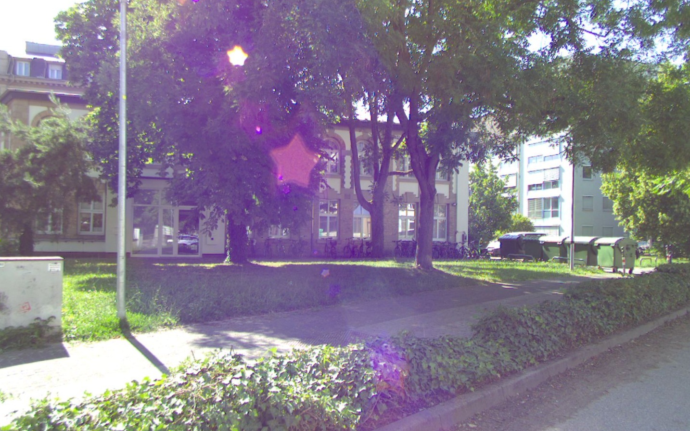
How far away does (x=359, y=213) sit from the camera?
92.8 feet

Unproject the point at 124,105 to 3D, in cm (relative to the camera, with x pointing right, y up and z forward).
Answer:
(-309, 149, 646)

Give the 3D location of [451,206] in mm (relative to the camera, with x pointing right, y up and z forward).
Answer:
(6468, 529, 30070)

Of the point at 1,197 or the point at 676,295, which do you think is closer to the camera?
the point at 676,295

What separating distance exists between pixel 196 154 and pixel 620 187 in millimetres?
35099

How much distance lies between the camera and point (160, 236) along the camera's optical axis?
884 inches

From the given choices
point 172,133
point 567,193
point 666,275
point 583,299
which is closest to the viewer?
point 583,299

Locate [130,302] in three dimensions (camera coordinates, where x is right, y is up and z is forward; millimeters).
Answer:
(-3285, -1280, 7008)

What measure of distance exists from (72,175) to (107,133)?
2049 millimetres

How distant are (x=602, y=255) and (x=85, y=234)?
23.9 meters

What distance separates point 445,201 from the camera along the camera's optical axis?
2997cm

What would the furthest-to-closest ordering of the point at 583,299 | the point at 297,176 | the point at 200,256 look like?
the point at 200,256 > the point at 297,176 > the point at 583,299

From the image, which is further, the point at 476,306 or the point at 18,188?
the point at 18,188

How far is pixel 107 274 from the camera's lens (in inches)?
510

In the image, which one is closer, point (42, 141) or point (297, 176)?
point (297, 176)

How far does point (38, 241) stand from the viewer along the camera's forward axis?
67.8ft

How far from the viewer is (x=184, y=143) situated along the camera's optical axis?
1203 centimetres

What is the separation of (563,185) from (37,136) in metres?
50.1

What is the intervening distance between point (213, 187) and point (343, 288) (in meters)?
4.52

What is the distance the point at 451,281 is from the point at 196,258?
41.4 ft

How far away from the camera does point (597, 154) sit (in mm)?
10076

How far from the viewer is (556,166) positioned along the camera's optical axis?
177ft

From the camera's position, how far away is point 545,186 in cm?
5520
